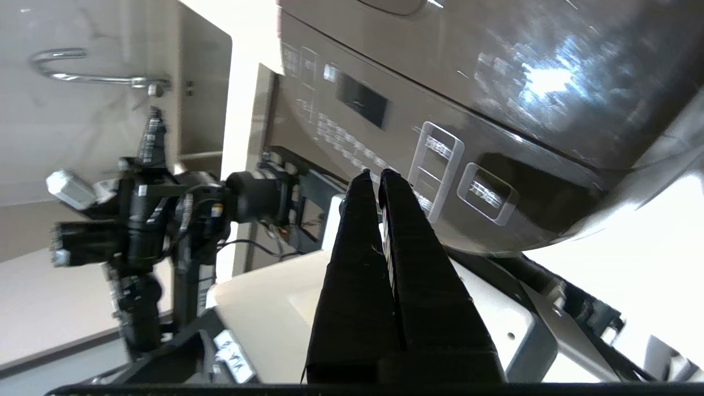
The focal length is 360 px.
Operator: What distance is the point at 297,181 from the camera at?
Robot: The image puts the point at 297,181 at a depth of 0.641 meters.
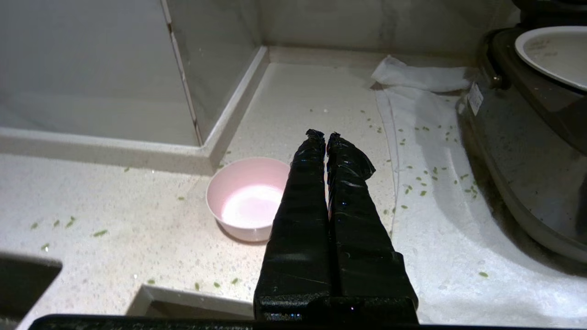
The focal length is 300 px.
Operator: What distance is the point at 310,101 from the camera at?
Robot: The image puts the point at 310,101 at a depth of 0.626 meters.
